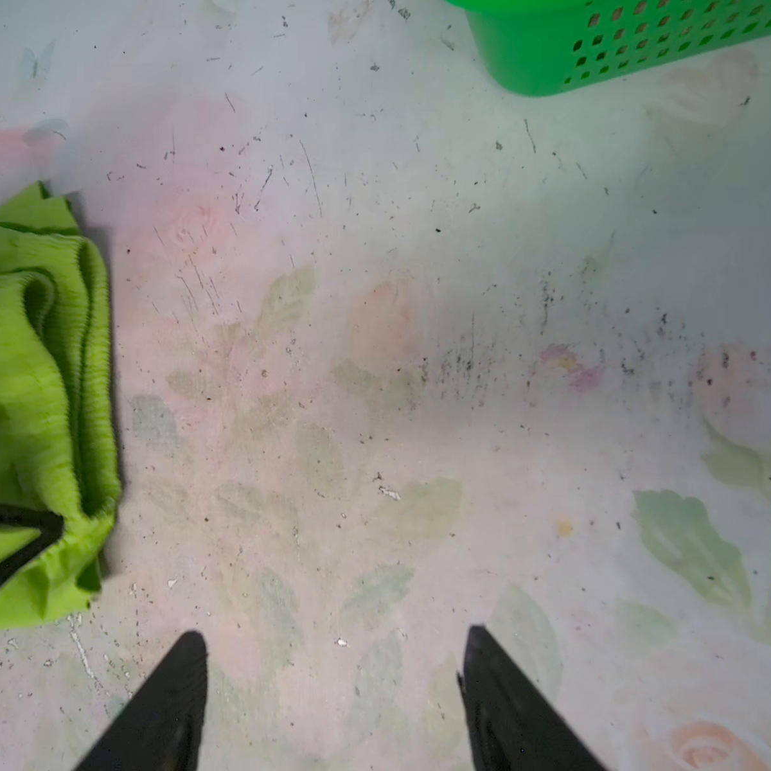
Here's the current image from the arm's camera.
The fabric at pixel column 10, row 293 stays put; to reach it, must the basket at pixel column 554, row 46 move farther from the camera or closer to it? farther
in the photo, which way should the gripper shift sideways to get in line with the fabric at pixel column 10, row 293? left
Look at the basket at pixel column 554, row 46: is the fabric at pixel column 10, row 293 to its left or its right in the photo? left
Does the fabric at pixel column 10, row 293 need to move down or up in the image so that it reaches the basket at pixel column 554, row 46? up
